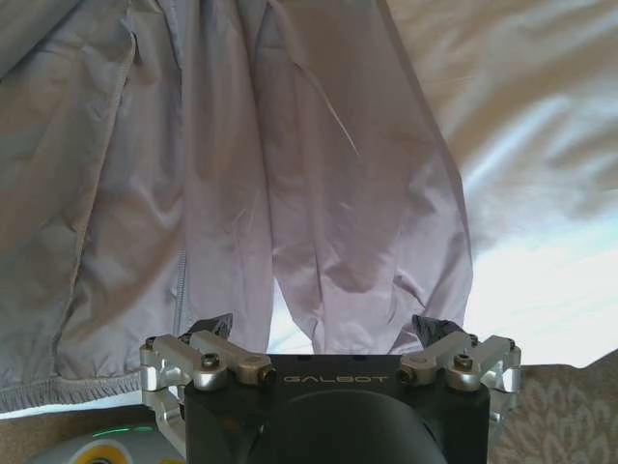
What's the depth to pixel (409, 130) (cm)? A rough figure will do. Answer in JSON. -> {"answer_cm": 28}
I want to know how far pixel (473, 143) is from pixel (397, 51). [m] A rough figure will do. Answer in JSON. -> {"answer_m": 0.09}
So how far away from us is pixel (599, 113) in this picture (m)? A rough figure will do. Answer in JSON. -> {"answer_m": 0.28}
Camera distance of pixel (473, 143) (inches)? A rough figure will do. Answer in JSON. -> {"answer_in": 11}
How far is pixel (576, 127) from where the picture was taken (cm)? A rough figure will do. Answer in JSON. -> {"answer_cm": 28}
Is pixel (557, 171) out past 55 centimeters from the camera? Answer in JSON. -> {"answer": false}
